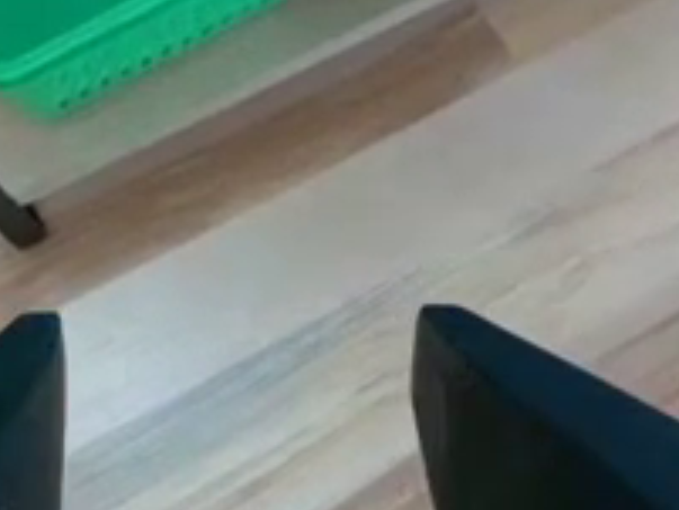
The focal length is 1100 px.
depth offset the surface at (407, 481) relative to the surface at (32, 423) = 0.275 m
depth reading for the surface at (153, 42) = 0.308 m
larger camera distance the surface at (508, 349) or the surface at (187, 481) = the surface at (187, 481)
line length the surface at (32, 423) to the surface at (153, 42) = 0.237 m
the surface at (8, 434)/the surface at (177, 413) closer to camera = the surface at (8, 434)
real distance the surface at (177, 413) to the surface at (407, 481) = 0.075 m
